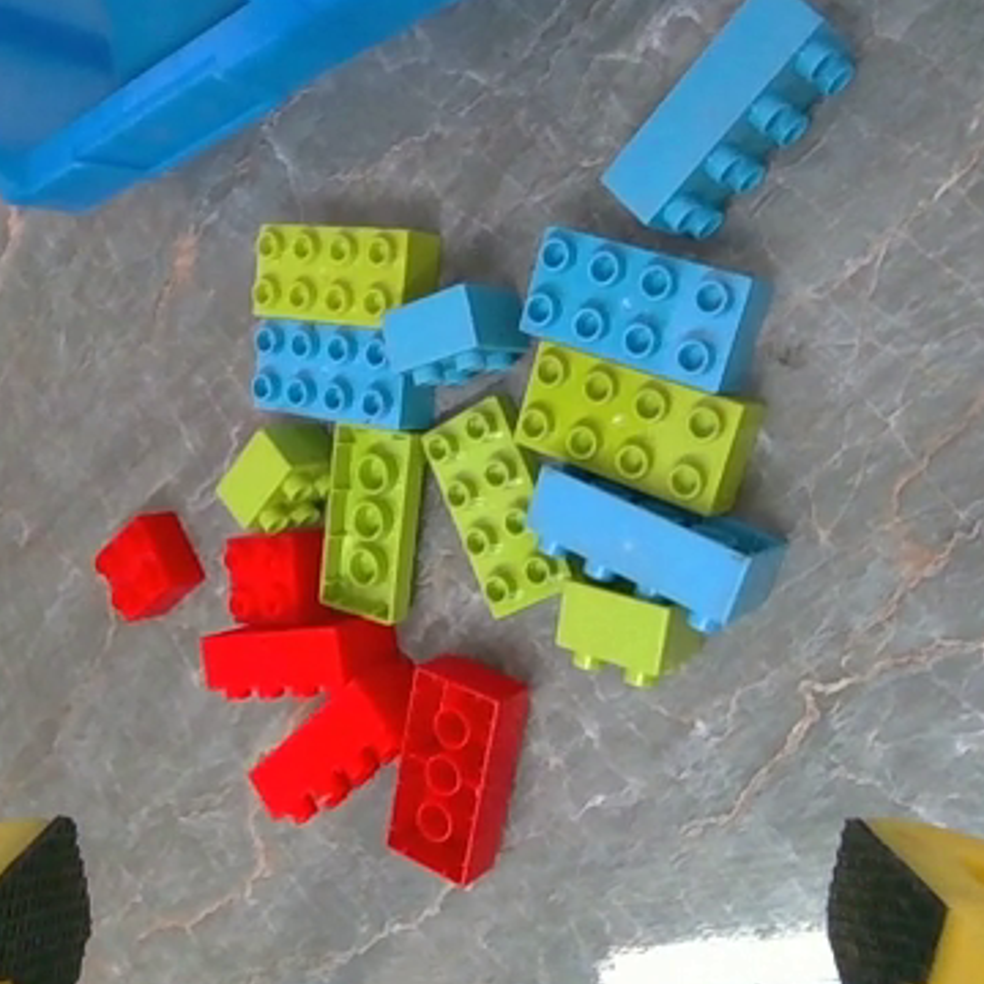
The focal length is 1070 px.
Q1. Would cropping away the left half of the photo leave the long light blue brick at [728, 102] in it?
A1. Yes

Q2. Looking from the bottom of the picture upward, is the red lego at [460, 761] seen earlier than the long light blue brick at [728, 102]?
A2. Yes

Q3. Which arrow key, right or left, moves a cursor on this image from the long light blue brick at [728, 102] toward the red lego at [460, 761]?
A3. Left

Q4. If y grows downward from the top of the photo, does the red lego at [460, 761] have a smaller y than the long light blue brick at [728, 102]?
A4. No

